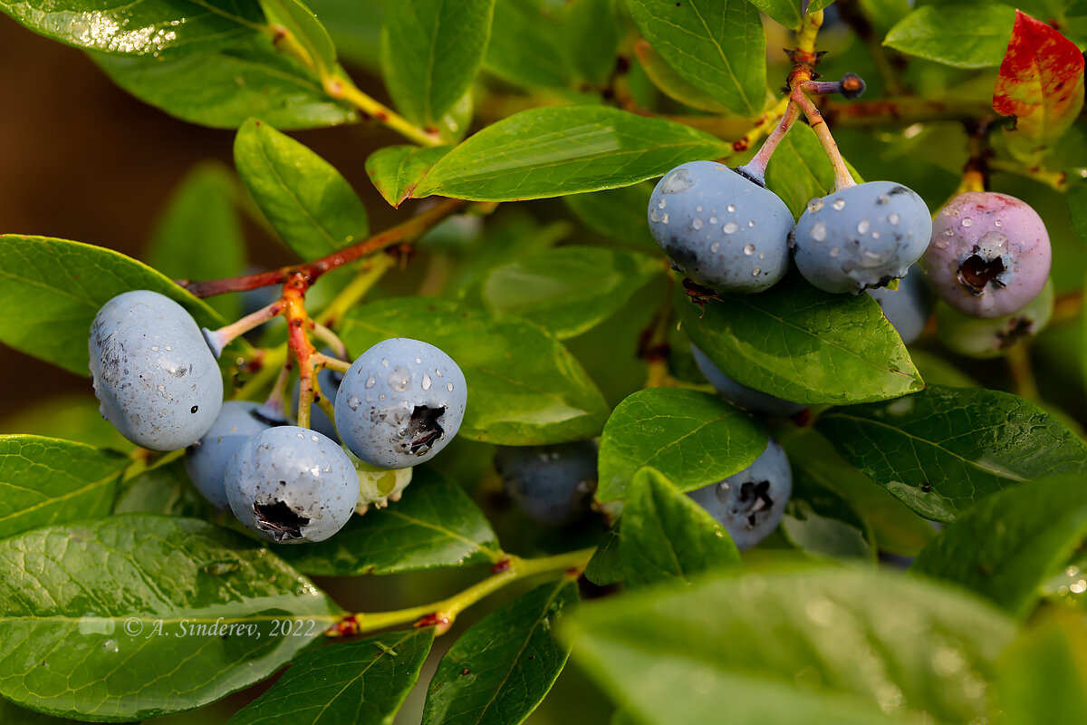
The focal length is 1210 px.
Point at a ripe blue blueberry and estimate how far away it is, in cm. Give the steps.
Pixel: (153, 371)
Opposite edges: (120, 294), (186, 445)
Size in the image = sqrt((186 - 120)^2 + (445 - 294)^2) = 165 px
Physical size: about 1.6 cm
Depth = focal length * physical size / size in the image = 1210 * 1.6 / 165 = 11.7 cm
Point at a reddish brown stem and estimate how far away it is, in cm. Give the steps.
Pixel: (333, 257)
Opposite edges: (195, 294), (464, 203)
Size in the image = sqrt((464 - 195)^2 + (294 - 203)^2) = 284 px
Physical size: about 3.2 cm
Depth = focal length * physical size / size in the image = 1210 * 3.2 / 284 = 13.6 cm
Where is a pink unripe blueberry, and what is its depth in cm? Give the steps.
Pixel: (988, 254)
Opposite edges: (974, 191), (1000, 315)
Size in the image = sqrt((1000 - 974)^2 + (315 - 191)^2) = 127 px
Physical size: about 1.3 cm
Depth = focal length * physical size / size in the image = 1210 * 1.3 / 127 = 12.4 cm
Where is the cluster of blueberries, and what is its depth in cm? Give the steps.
Pixel: (262, 437)
Opposite edges: (92, 375), (431, 457)
Size in the image = sqrt((431 - 92)^2 + (457 - 375)^2) = 349 px
Physical size: about 3.3 cm
Depth = focal length * physical size / size in the image = 1210 * 3.3 / 349 = 11.4 cm
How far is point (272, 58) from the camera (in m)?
0.15
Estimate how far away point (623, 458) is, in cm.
11.0
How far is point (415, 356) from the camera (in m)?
0.11
